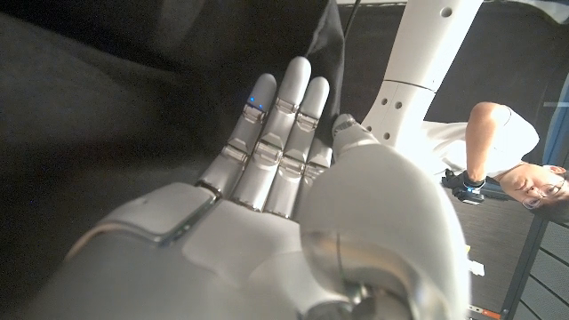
[INFO] distance camera to point <415, 38>: 23.0 centimeters.
[INFO] point <521, 180> distance from viewpoint: 90.9 centimeters.
[INFO] dist point <500, 254> to point <521, 180>: 90.0 centimeters.
[INFO] point <500, 254> camera range: 144.6 centimeters.
[INFO] depth at point <516, 172>: 91.6 centimeters.
